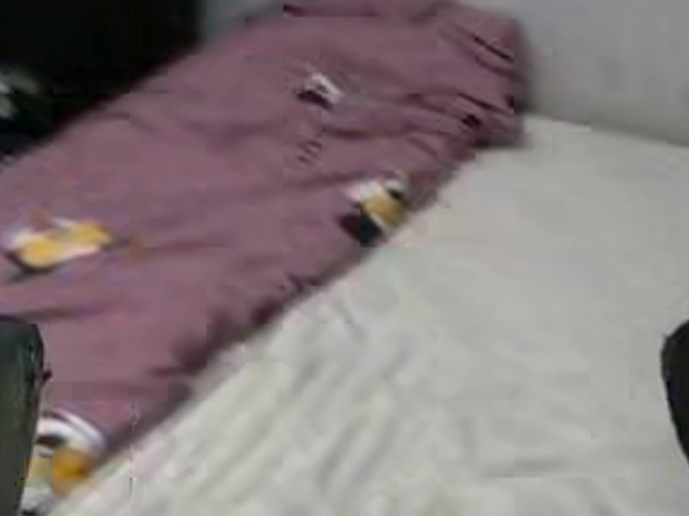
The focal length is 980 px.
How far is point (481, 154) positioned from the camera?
1.189 m

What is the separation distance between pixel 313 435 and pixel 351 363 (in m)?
0.099

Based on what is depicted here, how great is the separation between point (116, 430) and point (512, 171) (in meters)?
0.632

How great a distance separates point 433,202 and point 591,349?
0.293 m

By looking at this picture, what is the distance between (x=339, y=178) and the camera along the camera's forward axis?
1.033 meters

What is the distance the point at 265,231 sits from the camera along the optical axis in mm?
922

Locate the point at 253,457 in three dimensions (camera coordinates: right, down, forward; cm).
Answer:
(-6.4, 13.8, 67.4)

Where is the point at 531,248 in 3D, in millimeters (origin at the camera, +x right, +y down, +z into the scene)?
(183, -9, 979)

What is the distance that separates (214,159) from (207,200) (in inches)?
3.81

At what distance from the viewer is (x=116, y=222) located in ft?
3.061

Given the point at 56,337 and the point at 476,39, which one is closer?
the point at 56,337

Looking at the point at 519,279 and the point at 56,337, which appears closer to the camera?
the point at 56,337

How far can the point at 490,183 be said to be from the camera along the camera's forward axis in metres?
1.118

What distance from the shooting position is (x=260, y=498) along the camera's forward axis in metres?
0.638

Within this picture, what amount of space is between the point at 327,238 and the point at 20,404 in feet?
2.758

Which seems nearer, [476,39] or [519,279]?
[519,279]

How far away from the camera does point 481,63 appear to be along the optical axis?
1.244 metres

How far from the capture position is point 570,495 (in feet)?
2.174

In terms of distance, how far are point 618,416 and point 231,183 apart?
46.5 centimetres

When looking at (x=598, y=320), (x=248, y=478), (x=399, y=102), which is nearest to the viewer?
(x=248, y=478)

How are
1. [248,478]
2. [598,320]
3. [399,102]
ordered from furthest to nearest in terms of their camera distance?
[399,102] > [598,320] > [248,478]

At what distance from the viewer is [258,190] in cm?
100.0

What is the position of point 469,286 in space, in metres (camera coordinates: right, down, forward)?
(0.114, 0.027, 0.909)
